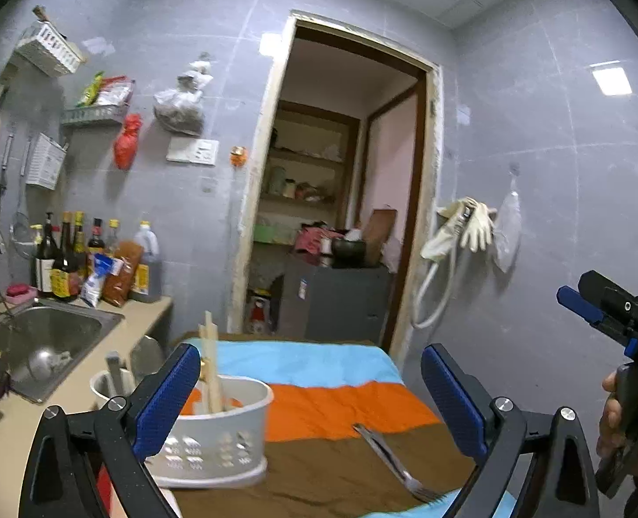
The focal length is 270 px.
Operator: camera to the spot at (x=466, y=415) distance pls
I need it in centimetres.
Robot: ~6.5 centimetres.
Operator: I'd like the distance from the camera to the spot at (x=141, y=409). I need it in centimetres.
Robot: ~5.9 centimetres.
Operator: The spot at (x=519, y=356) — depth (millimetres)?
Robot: ~659 millimetres.
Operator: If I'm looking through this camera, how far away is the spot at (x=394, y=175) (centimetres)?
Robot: ~167.0 centimetres.
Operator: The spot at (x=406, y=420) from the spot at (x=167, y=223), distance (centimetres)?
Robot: ~87.7 centimetres.
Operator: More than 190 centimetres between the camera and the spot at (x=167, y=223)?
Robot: No.
